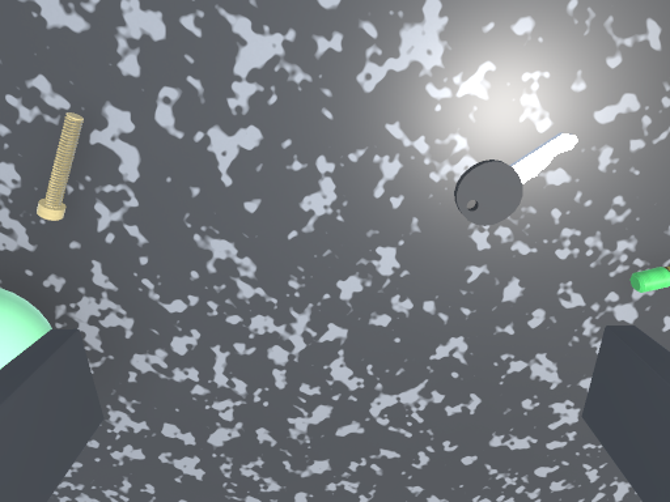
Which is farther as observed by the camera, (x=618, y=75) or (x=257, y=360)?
(x=257, y=360)

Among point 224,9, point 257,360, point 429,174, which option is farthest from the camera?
point 257,360

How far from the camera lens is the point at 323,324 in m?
0.168

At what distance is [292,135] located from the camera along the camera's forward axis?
140 mm

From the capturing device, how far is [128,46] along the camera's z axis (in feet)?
0.422

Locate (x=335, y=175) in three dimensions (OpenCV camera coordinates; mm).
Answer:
(0, -25, 145)

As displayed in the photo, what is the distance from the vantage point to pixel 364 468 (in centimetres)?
20.0

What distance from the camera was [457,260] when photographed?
0.158 m

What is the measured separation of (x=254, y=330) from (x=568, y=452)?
0.155 metres

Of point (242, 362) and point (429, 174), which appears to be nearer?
point (429, 174)

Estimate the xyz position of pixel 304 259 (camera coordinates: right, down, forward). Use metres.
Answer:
(-0.011, 0.003, 0.157)

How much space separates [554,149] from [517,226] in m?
0.028

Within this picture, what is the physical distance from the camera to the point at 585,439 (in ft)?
0.638

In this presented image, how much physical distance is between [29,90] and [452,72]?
131 millimetres

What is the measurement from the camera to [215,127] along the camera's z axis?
0.138 metres

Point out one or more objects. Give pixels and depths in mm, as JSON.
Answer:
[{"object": "key", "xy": [504, 182], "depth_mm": 144}, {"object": "bolt", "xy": [60, 169], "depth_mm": 137}]

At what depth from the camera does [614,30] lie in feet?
0.422

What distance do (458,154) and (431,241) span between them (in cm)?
3.2
